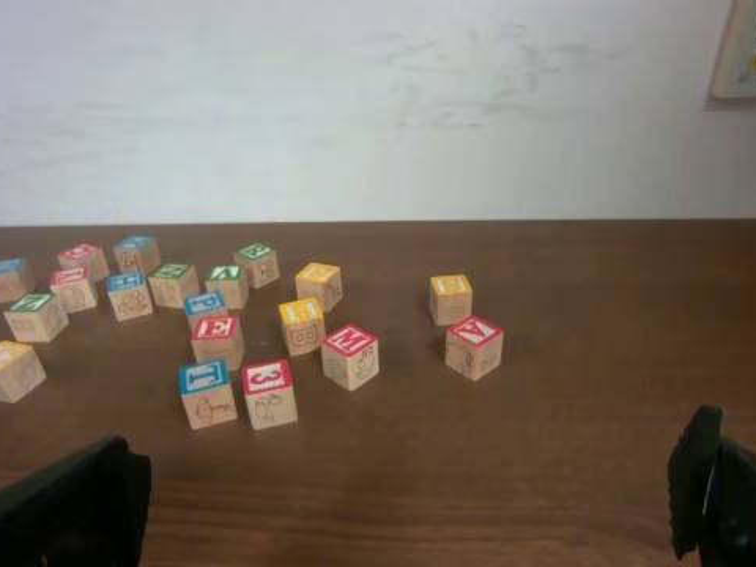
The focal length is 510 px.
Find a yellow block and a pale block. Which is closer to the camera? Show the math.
Yellow block: pixel (298, 312), depth ≈ 39.9 cm
Pale block: pixel (350, 347), depth ≈ 35.9 cm
Comparison: 35.9 < 39.9
Answer: pale block
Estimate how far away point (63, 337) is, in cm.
43.1
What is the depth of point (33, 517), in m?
0.069
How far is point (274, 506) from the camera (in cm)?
28.3
